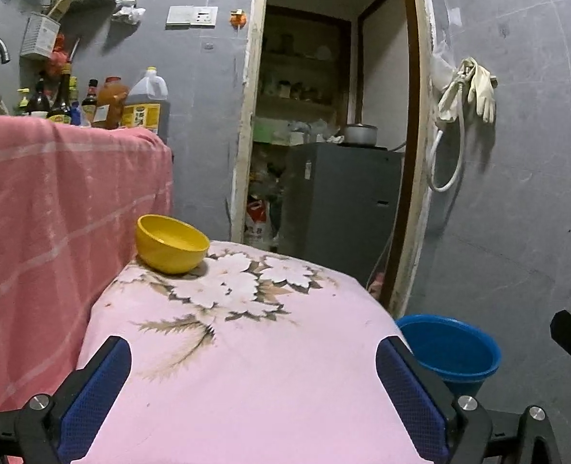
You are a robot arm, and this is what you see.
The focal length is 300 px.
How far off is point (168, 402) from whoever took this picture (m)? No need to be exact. 0.22 m.
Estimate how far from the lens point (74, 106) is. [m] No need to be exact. 0.65 m.
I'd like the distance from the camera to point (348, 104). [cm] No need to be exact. 213 cm.
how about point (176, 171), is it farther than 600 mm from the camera Yes.
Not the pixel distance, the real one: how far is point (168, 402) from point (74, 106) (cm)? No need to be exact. 85 cm.
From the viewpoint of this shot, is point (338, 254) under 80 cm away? No.
